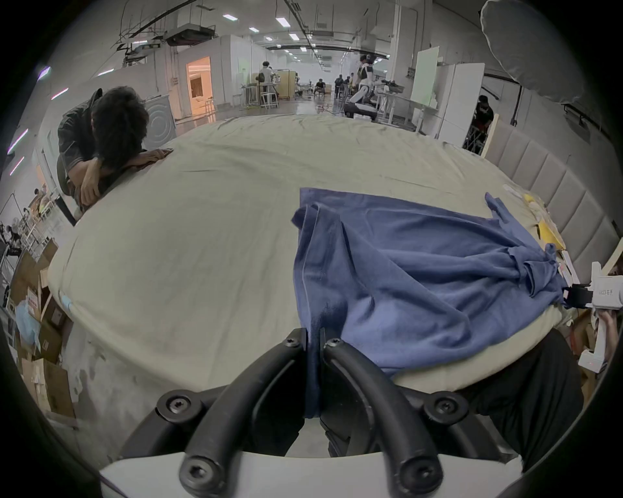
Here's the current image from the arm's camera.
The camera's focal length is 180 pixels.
Input: What's the depth of point (191, 246) in this frame in inches? Number only.
Output: 8.2
Input: What's the depth of point (333, 168) in this frame in inches? Number only.
Output: 14.1
Input: What's the depth of point (181, 345) in this frame in inches? Number only.
Output: 5.0
Input: What's the depth of point (296, 142) in this frame in inches? Number only.
Output: 18.4
Input: What's the depth of point (273, 278) in this frame in inches? Number only.
Output: 7.2
Input: What's the depth of point (279, 167) in this frame in inches? Number only.
Output: 13.8
Input: camera to point (238, 278) distance pls
In inches, please. Number only.
Output: 7.2
Input: how far is it point (181, 345) to point (238, 278)
In inches, please. Number only.
Output: 3.6
